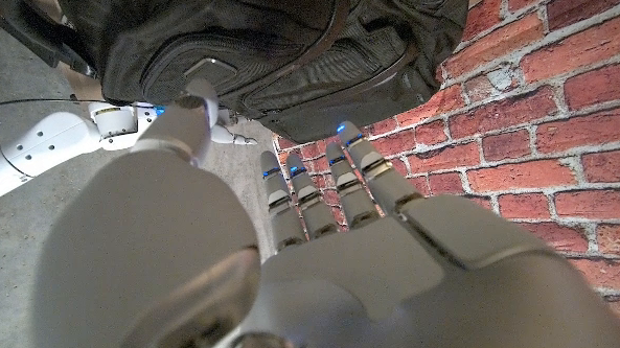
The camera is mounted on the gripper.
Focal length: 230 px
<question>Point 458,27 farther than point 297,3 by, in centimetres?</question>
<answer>10.7 cm, approximately.</answer>
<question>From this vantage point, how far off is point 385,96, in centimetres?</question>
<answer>Depth: 38.7 cm.</answer>
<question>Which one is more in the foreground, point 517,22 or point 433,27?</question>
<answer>The nearer one is point 433,27.</answer>
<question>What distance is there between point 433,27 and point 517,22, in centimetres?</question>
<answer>The distance is about 40.1 cm.</answer>
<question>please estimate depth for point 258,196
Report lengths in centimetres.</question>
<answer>Looks like 117.5 cm.</answer>
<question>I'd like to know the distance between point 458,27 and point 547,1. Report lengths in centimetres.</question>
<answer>Estimated: 36.6 cm.</answer>
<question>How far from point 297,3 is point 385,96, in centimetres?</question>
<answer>I'd say 24.8 cm.</answer>
